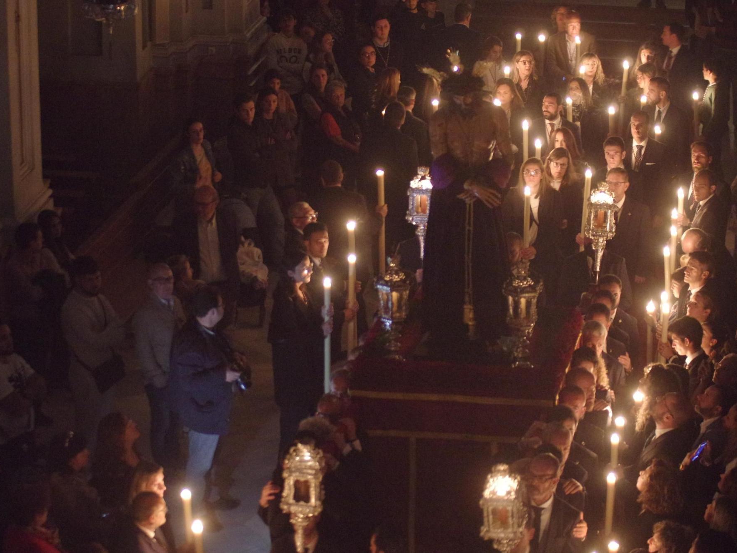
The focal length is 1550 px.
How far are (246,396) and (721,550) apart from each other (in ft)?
22.0

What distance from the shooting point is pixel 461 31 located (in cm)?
2152

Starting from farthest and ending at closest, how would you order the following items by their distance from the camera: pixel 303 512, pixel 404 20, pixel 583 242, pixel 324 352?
pixel 404 20 → pixel 583 242 → pixel 324 352 → pixel 303 512

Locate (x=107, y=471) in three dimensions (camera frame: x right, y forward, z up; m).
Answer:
(-1.80, 10.70, -1.34)

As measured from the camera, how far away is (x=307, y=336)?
40.7 feet

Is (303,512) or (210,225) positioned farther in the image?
(210,225)

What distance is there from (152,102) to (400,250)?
22.3 ft

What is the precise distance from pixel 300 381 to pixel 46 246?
323cm

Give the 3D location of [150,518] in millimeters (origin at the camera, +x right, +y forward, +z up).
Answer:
(-1365, 9716, -1516)

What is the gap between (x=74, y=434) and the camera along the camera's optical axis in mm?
10668

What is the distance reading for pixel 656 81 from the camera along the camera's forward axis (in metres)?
18.1

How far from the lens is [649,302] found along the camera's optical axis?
12.8m

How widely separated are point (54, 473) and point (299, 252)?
3.05 metres

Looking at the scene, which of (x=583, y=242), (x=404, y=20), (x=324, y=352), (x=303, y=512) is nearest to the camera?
(x=303, y=512)

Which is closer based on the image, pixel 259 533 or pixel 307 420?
pixel 307 420

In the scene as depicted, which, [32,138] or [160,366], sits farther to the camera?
[32,138]

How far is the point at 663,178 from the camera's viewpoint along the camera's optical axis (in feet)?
56.6

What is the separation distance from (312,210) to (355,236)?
112cm

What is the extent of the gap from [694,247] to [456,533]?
4776mm

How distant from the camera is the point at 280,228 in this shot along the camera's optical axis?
55.3ft

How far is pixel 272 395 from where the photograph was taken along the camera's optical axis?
14.7m

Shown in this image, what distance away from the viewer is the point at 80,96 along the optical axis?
61.9ft

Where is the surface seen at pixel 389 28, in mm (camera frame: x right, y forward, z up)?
(292, 21422, 3421)
